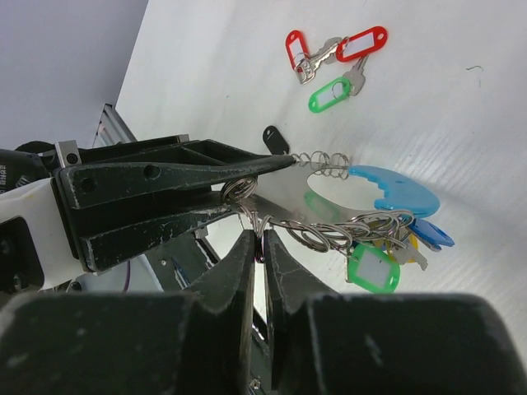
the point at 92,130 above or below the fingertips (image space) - Above.
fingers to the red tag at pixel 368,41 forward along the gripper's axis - 208 mm.
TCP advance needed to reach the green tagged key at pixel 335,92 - 191 mm.
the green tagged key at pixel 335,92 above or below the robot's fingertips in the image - Above.
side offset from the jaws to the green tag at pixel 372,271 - Right 54 mm.
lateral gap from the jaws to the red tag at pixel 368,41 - Right 97 mm.
